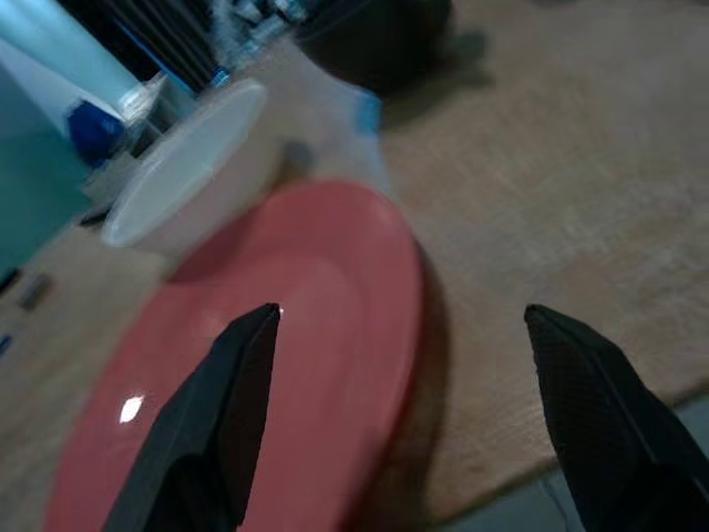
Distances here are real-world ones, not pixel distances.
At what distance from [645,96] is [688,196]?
0.06 metres

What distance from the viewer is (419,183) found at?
0.749 feet

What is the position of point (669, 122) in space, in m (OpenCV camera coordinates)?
(0.111, -0.052, 0.161)

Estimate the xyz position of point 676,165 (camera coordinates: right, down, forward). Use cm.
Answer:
(10.5, -3.4, 14.9)

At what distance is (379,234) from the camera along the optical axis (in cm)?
19.7

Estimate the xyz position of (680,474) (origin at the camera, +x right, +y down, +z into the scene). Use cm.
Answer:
(4.3, 2.8, 6.2)

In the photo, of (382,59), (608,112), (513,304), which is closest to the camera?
(513,304)

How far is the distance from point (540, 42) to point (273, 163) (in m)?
0.18

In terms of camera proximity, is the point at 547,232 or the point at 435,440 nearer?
the point at 435,440

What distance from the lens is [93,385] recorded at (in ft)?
1.03

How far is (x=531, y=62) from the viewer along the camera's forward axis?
23.6 centimetres

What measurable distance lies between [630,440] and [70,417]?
33.9 centimetres

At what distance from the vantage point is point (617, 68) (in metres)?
0.19

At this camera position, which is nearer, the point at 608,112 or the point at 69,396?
the point at 608,112

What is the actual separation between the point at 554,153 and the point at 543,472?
0.408 ft

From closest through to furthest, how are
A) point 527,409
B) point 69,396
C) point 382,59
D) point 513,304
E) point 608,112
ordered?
1. point 527,409
2. point 513,304
3. point 608,112
4. point 382,59
5. point 69,396

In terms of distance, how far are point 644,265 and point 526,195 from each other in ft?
0.18

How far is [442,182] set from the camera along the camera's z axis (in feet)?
0.71

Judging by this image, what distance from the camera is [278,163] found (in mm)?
354

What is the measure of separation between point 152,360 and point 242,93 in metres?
0.21

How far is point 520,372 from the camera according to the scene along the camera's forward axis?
0.14 m

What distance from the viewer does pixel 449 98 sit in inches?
10.31

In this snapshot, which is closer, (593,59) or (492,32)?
(593,59)
